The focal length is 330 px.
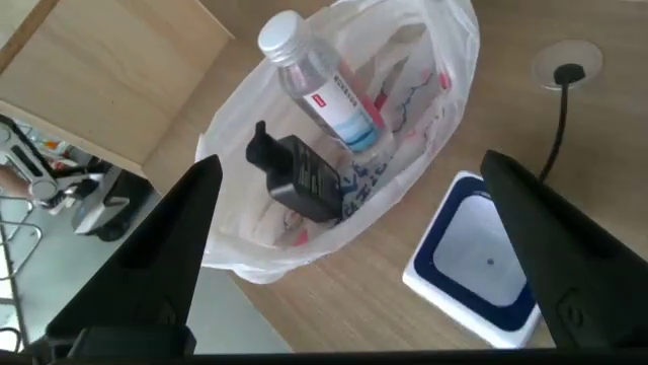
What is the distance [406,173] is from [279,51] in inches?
6.47

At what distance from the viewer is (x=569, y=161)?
0.302 meters

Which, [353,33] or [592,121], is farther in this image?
[353,33]

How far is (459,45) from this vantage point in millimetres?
325

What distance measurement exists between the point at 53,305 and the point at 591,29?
2762mm

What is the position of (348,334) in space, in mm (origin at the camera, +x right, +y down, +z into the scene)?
(27, 156, 335)

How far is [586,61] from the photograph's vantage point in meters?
0.330

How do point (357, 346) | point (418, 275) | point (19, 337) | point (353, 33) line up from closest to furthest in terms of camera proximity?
point (418, 275) < point (357, 346) < point (353, 33) < point (19, 337)

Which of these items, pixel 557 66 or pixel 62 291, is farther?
pixel 62 291

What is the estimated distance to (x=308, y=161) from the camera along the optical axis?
345 mm

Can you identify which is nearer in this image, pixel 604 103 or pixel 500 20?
pixel 604 103

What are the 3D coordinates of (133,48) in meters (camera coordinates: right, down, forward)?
(-0.339, -0.237, 0.589)

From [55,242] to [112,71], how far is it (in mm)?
2477

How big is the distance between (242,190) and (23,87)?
1.348 ft

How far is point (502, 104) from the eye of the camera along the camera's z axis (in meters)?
0.355

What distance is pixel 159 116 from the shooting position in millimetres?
668

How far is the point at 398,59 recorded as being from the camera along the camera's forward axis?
0.435 metres

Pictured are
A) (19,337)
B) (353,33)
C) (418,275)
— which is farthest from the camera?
(19,337)

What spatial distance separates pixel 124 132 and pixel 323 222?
1.562ft

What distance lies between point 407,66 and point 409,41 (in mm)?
34

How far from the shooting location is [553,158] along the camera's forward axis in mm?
302

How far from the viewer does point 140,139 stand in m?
0.661

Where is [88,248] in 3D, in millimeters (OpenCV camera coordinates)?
(-1512, 443, 2123)
